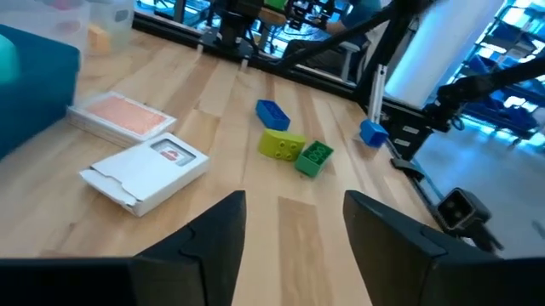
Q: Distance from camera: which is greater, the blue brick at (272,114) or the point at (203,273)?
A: the blue brick at (272,114)
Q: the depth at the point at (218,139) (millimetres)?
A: 365 millimetres
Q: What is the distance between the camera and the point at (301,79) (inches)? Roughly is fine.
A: 27 inches
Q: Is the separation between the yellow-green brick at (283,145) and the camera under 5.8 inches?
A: no
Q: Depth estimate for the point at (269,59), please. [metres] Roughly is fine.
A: 0.68 metres
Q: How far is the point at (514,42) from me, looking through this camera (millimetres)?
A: 4009 millimetres
